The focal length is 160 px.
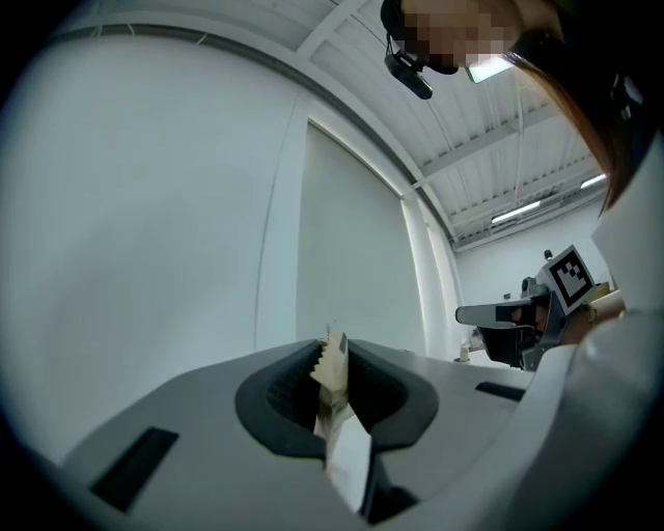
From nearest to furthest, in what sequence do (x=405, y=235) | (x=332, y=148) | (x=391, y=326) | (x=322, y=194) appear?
(x=322, y=194) < (x=391, y=326) < (x=332, y=148) < (x=405, y=235)

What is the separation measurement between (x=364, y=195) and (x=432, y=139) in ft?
4.664

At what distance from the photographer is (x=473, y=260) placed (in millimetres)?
3813

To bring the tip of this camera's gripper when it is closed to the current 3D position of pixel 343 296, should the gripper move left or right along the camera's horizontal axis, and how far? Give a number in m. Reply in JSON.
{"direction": "right", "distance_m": 0.048}

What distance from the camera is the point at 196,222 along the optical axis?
0.877 ft

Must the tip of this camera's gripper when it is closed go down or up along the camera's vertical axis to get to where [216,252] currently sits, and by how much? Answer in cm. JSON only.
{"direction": "up", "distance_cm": 7.6}

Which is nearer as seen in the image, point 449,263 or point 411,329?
point 411,329

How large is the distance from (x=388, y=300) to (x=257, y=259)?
3.245 ft

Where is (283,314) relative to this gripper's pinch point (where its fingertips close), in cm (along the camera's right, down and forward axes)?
(-12.2, 6.6, 23.4)

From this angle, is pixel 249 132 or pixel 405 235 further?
pixel 405 235

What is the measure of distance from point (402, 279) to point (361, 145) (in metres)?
1.378

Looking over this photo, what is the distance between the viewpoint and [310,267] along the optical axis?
0.707 metres

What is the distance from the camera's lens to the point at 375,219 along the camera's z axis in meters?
1.305

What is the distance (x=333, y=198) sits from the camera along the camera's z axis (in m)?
0.975

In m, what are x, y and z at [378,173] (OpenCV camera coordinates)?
(0.531, -1.061, 1.663)

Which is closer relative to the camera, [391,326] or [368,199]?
[391,326]

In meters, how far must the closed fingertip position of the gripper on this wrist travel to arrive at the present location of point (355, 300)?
0.765

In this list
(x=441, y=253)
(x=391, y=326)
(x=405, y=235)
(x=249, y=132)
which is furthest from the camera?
(x=441, y=253)

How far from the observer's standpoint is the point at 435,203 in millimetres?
2391

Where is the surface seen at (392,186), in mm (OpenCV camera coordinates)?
(783, -1020, 1868)

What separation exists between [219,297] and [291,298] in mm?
160

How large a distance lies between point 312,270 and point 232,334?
474mm

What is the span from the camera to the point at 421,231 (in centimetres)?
185.1

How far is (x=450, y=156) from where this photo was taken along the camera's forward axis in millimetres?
1601

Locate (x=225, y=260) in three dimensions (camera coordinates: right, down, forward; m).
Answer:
(-0.225, -0.006, 0.291)

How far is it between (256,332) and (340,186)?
108.8cm

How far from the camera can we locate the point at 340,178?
1.116m
